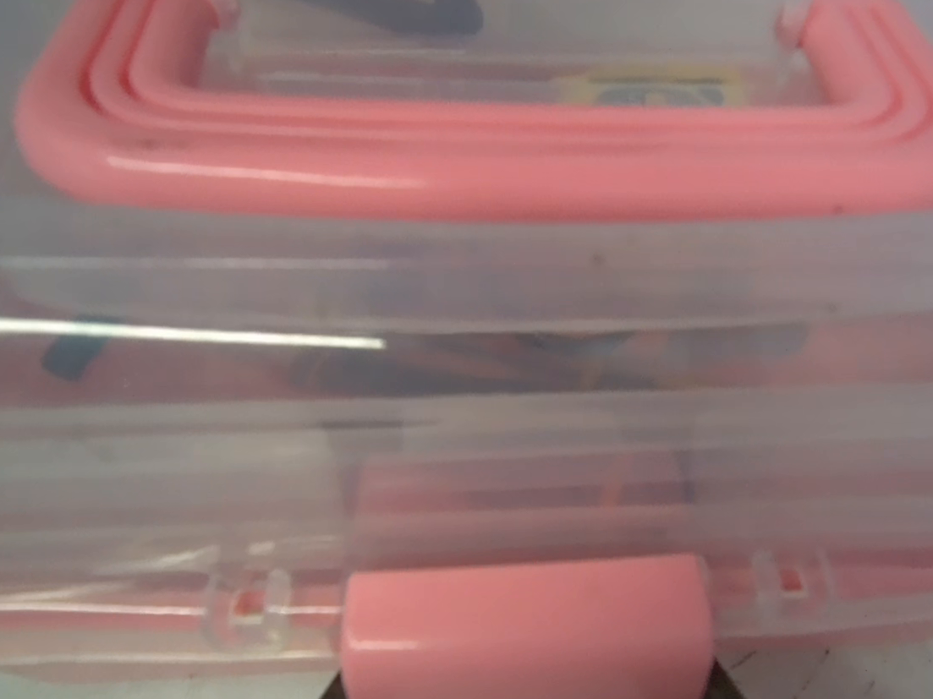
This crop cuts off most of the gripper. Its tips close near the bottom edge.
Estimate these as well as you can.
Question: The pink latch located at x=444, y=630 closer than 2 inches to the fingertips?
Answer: Yes

